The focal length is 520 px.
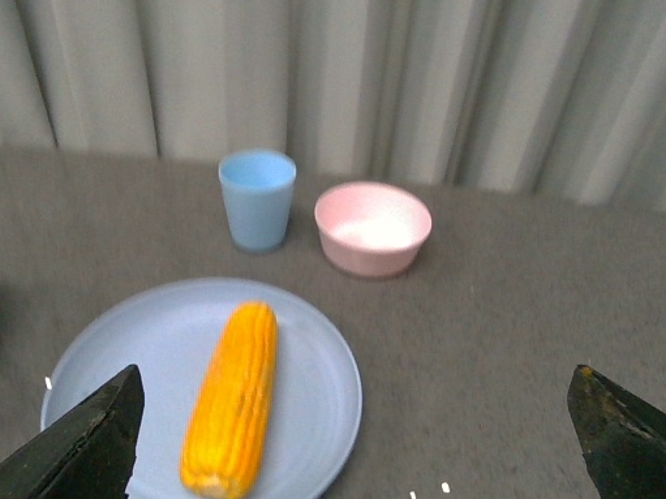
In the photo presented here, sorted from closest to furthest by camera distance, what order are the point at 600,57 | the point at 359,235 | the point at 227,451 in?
the point at 227,451
the point at 359,235
the point at 600,57

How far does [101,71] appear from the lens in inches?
24.24

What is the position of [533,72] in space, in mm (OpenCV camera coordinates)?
(229, -203, 611)

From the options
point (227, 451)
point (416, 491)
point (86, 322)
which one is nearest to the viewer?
point (227, 451)

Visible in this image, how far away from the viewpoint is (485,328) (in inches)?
18.88

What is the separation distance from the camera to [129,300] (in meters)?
0.426

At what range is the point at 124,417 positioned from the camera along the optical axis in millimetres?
87

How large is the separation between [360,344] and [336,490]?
135 millimetres

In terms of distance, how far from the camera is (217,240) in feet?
1.817

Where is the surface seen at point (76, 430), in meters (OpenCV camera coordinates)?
(-0.039, 0.028, 0.076)

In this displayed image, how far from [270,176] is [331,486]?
321 mm

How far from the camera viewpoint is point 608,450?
3.52 inches

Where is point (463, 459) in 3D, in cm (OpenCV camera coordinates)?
(9.3, 15.0, 37.1)

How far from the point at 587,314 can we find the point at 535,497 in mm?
214

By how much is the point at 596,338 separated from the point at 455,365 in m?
0.144

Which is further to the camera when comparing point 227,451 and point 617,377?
point 617,377

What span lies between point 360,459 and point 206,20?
48.8cm

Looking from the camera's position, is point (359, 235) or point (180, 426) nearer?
point (180, 426)

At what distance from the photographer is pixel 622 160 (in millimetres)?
661

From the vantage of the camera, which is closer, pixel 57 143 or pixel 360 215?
pixel 360 215

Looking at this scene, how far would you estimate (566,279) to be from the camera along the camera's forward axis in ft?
1.801

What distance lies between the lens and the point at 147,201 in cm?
60.4

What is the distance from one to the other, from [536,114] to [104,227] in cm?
51.7
